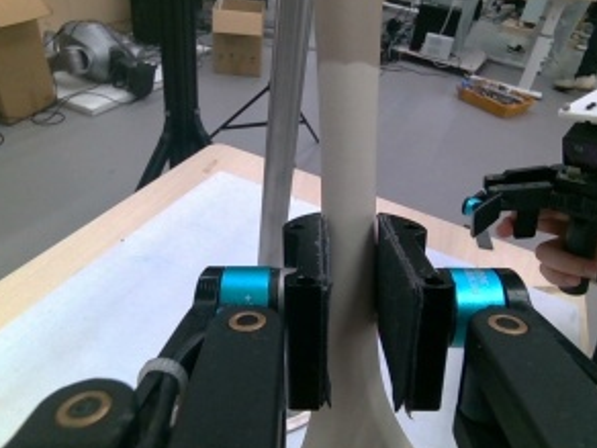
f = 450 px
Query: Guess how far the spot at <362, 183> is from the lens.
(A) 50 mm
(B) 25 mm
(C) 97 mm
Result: C
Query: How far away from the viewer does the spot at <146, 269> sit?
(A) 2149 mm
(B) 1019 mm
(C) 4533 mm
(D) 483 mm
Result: D
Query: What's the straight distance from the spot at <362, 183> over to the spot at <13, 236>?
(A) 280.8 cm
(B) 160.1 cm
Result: B
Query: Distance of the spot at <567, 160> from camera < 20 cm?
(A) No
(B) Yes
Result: A
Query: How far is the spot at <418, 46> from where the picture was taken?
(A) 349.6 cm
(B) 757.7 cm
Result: A
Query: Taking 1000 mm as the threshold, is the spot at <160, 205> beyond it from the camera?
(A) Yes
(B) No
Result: B
